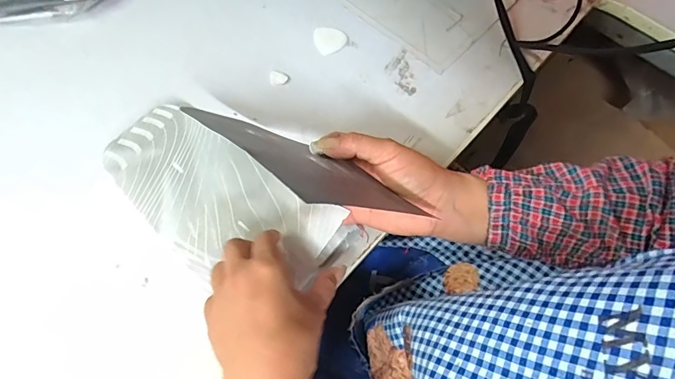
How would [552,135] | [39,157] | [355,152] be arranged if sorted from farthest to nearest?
[552,135] → [39,157] → [355,152]

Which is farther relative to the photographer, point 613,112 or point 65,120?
point 613,112

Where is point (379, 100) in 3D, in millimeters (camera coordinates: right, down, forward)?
(50, -105, 490)

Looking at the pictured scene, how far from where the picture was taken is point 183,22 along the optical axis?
1.696 ft

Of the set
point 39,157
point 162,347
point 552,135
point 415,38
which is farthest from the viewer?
point 552,135

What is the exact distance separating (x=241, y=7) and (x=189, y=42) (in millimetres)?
84

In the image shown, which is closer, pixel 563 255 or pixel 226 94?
pixel 563 255

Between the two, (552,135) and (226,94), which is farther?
(552,135)

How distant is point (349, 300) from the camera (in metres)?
0.535

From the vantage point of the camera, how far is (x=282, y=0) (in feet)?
1.788

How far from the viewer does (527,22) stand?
54.1 centimetres

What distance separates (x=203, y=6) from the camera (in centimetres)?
52.9

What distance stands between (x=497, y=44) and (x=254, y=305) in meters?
0.445

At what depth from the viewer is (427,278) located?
452mm

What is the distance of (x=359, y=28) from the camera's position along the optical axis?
533 mm

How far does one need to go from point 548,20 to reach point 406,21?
0.189 metres

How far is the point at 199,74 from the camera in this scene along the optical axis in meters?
0.490

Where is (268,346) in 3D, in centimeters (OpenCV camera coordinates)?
(-4.4, 9.9, 26.4)

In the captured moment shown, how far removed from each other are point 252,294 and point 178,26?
0.383 m

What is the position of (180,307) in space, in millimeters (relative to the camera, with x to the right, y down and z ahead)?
(-145, 108, 382)

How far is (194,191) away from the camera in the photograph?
41.2cm

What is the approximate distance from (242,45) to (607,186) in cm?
41.6

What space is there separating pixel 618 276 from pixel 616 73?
972mm
